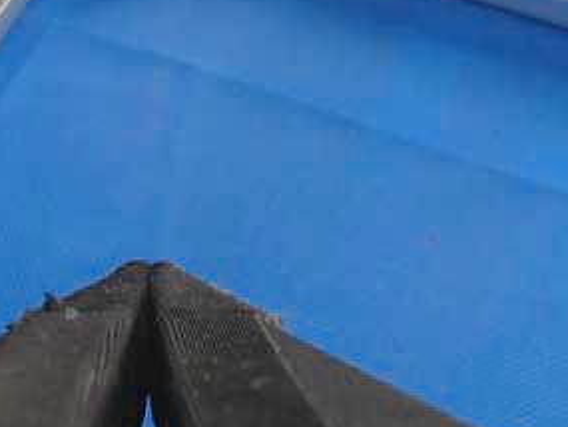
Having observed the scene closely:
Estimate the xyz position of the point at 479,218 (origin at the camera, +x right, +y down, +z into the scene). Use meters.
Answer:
(0.044, 0.001, 0.292)

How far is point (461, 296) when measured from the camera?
0.28 metres

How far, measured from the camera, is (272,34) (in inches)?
12.64

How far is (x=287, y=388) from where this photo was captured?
9.6 cm

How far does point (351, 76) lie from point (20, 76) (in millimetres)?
81

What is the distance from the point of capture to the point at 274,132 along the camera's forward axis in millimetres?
300

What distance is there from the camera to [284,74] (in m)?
0.31

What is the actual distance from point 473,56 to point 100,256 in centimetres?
11.4

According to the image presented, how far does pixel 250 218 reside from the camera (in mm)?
282

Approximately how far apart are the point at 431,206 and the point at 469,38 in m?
0.06

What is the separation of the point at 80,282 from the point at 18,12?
83mm

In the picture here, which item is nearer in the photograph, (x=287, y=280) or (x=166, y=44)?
(x=287, y=280)

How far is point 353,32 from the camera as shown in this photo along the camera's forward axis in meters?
0.33

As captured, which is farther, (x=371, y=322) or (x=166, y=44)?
(x=166, y=44)

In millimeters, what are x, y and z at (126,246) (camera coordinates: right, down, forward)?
(-34, 7, 272)

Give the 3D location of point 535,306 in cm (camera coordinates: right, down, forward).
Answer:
(5.3, 2.0, 27.9)

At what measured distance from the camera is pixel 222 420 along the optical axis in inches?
3.45

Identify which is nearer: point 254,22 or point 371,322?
point 371,322

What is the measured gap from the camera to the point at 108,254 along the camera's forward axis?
27.0 cm
